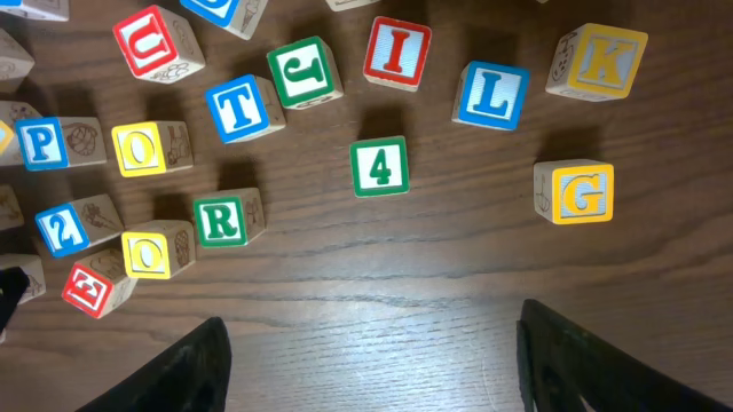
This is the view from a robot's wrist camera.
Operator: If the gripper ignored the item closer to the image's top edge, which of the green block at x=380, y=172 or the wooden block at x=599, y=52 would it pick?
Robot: the green block
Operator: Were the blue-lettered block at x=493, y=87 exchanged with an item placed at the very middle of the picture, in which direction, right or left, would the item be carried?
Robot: right
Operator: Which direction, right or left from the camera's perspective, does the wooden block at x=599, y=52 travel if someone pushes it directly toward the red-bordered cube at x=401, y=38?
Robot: left
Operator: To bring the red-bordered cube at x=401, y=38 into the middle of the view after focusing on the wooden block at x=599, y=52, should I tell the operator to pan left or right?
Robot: left
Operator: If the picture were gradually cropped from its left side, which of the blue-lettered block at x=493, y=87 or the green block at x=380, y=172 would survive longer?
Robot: the blue-lettered block
